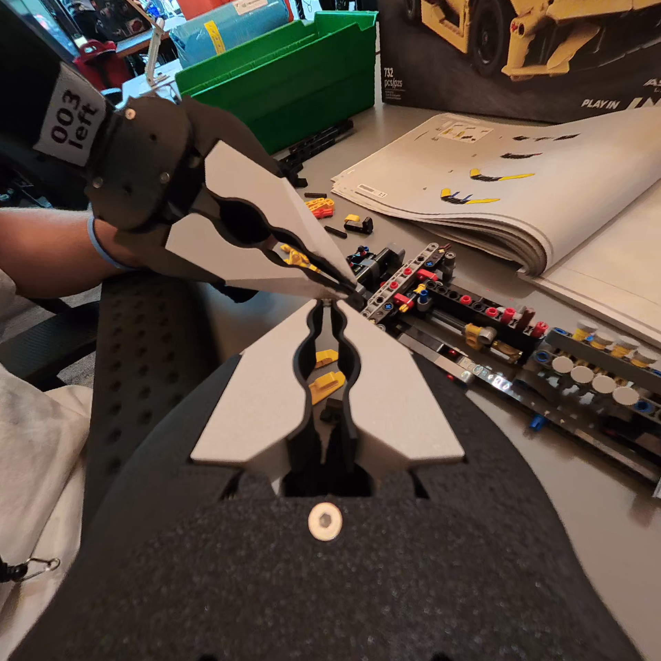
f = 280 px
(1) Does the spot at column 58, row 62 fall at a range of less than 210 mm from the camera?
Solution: yes
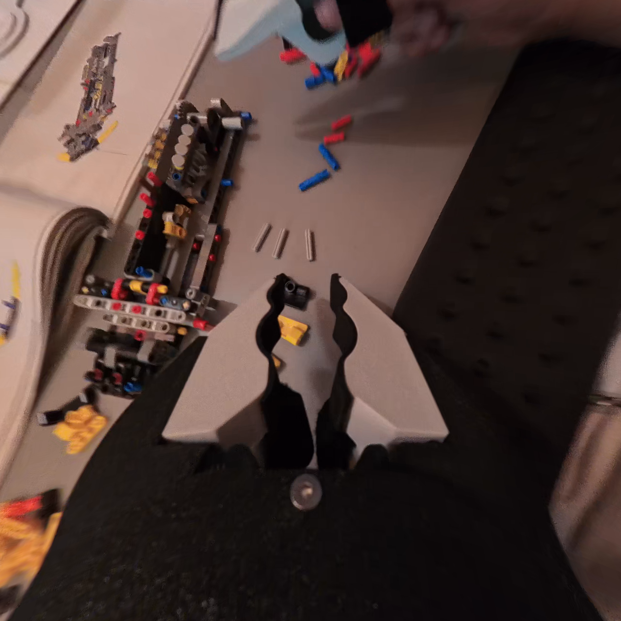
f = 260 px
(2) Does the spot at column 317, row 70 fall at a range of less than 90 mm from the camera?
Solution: no
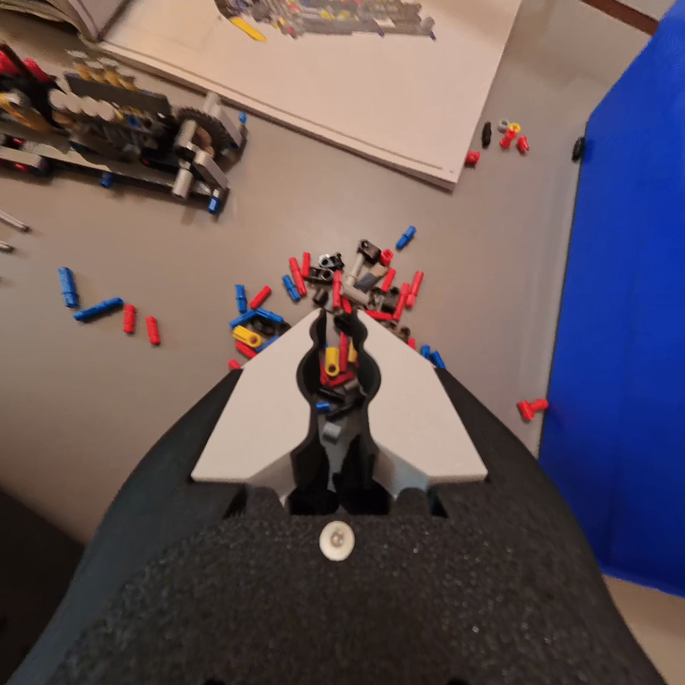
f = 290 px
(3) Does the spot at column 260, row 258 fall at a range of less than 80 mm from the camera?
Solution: no
